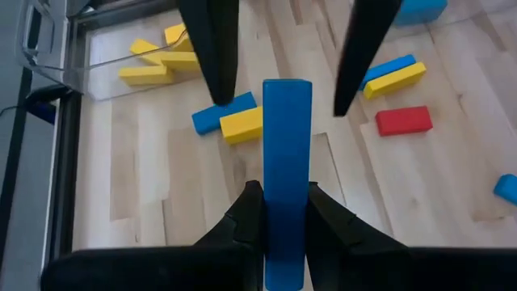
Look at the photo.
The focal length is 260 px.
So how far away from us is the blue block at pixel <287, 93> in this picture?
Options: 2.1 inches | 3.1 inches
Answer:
3.1 inches
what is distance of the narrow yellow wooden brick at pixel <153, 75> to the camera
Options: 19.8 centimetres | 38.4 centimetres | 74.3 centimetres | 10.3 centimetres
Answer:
38.4 centimetres
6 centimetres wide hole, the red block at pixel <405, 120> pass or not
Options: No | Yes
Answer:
Yes
